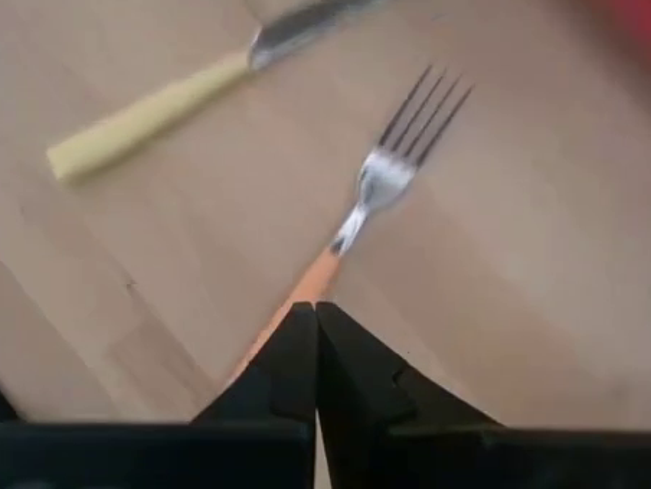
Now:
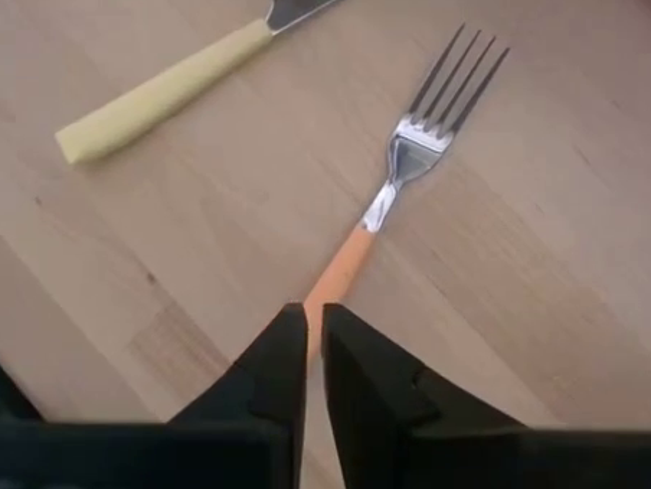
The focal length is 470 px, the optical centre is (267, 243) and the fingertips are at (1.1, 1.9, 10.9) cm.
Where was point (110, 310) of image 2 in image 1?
[90, 317]
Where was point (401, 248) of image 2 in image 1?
[365, 270]
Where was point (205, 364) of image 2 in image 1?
[177, 370]
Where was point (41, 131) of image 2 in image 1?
[32, 147]
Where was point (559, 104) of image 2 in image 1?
[514, 142]
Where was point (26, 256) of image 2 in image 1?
[12, 264]
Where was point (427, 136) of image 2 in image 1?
[394, 167]
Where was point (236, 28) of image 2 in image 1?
[225, 56]
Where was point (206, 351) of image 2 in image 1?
[179, 357]
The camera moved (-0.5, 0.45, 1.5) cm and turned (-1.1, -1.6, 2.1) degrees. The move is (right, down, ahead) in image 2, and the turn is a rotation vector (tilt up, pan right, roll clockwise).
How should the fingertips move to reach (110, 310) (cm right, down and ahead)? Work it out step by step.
Match in image 1: (90, 317)
Lens distortion: small
With the camera's turn undone = (90, 317) rotated by (1.1, 1.6, -2.1) degrees = (108, 313)
Shift in y = 313 - 310 = 3 px, too small to triangulate
Depth ≈ 22.8 cm
Right of the camera = (x - centre x) · depth / focal length = (110 - 267) · 22.8 / 470 = -7.6 cm
Down from the camera = (y - centre y) · depth / focal length = (310 - 243) · 22.8 / 470 = 3.3 cm
Offset = (right, down, depth) - fingertips = (-7.6, 3.3, 22.8) - (1.1, 1.9, 10.9) = (-8.7, 1.4, 11.9) cm
Between the fingers? no
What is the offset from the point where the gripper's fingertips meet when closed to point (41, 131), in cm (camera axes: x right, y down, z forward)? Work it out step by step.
Match in image 1: (32, 147)
Lens distortion: small
With the camera's turn undone = (32, 147) rotated by (1.1, 1.6, -2.1) degrees = (44, 147)
Shift in y = 147 - 131 = 16 px
Pixels from centre = 147 - 243 = -96 px
Depth = (focal length · move down - pixels from centre · move ahead) / shift = (470 · 0.45 - (-96) · 1.5) / 16 = (211.5 - (-144)) / 16 = 355.5 / 16 = 22.2 cm
Right of the camera = (x - centre x) · depth / focal length = (41 - 267) · 22.2 / 470 = -10.7 cm
Down from the camera = (y - centre y) · depth / focal length = (131 - 243) · 22.2 / 470 = -5.3 cm
Offset = (right, down, depth) - fingertips = (-10.7, -5.3, 22.2) - (1.1, 1.9, 10.9) = (-11.8, -7.2, 11.3) cm
Between the fingers? no
